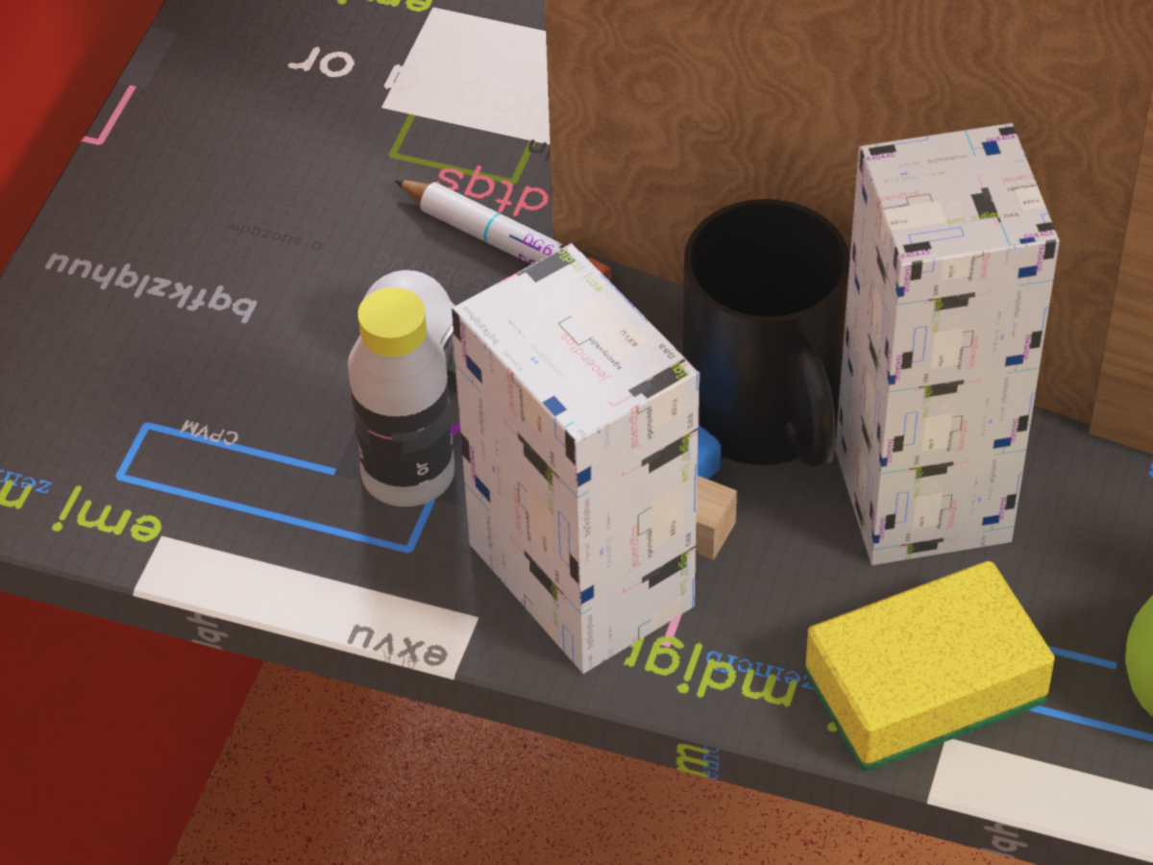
Depth reading at the marker @ column 486, row 223? Reply in plain English.
=> About 1.49m from the camera.
Depth reading at the bottle @ column 401, row 401? Reply in plain English.
=> About 1.34m from the camera.
Depth reading at the box @ column 942, row 340? Reply in plain English.
=> About 1.25m from the camera.
Depth reading at the point at column 527, row 305? Reply in plain English.
=> About 1.25m from the camera.
Depth reading at the point at column 585, row 404? Reply in plain English.
=> About 1.22m from the camera.
Depth reading at the point at column 881, row 497? Reply in plain English.
=> About 1.33m from the camera.
